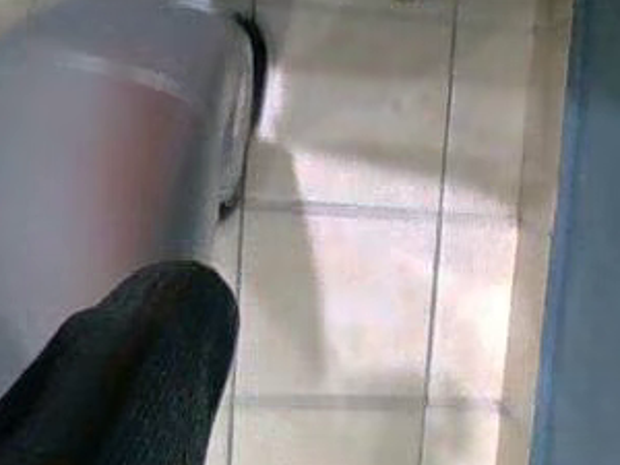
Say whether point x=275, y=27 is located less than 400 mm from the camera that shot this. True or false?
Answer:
false
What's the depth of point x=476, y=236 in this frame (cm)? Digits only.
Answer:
76.9
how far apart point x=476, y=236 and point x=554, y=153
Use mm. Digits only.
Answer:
122
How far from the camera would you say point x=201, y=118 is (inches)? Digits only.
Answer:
9.6
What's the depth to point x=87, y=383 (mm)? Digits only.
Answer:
75
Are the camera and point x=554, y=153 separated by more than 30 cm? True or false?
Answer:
true
